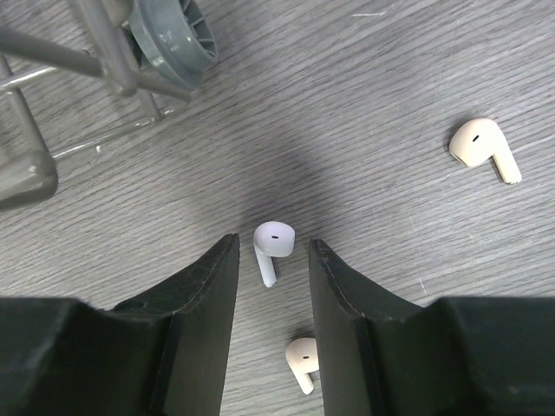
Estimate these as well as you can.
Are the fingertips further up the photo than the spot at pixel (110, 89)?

No.

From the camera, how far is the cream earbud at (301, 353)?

It's about 152 mm away.

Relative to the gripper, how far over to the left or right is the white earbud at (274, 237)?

It's 1 mm right.

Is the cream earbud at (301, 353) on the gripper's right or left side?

Right!

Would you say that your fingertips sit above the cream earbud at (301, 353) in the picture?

Yes.

